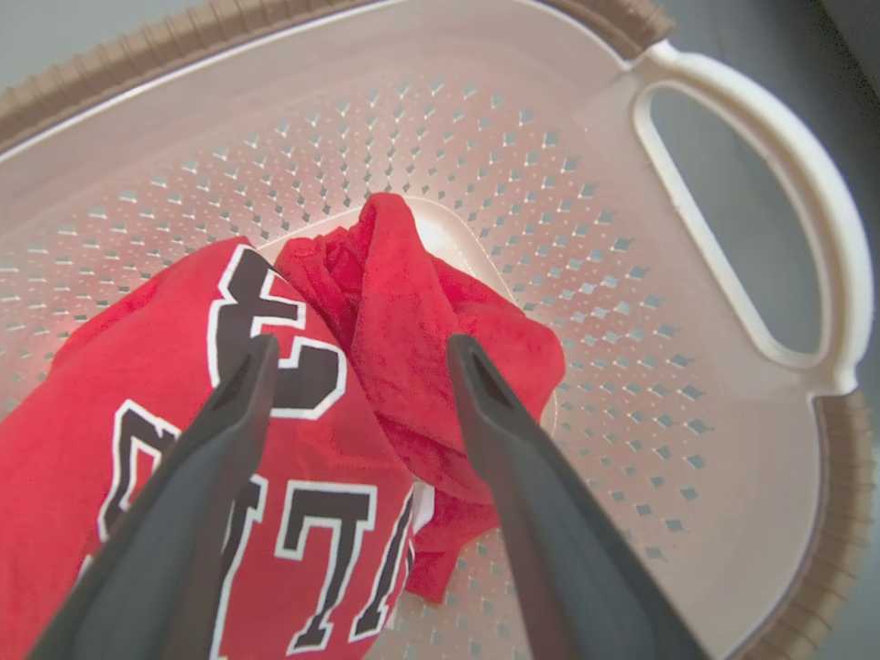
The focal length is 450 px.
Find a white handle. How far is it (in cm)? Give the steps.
Location: (675, 70)
Edges: (682, 53), (855, 365)
Size in pixels = sqrt((855 - 682)**2 + (365 - 53)**2) = 357 px
Actual size ~ 9.8 cm
Depth = focal length * actual size / size in pixels = 450 * 9.8 / 357 = 12.4 cm
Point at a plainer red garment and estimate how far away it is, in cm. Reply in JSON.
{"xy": [393, 299], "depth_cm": 17.5}
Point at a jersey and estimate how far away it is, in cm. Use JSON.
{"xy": [316, 555], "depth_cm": 13.4}
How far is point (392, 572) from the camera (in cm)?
14.6
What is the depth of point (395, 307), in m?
0.175
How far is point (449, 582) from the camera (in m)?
0.202
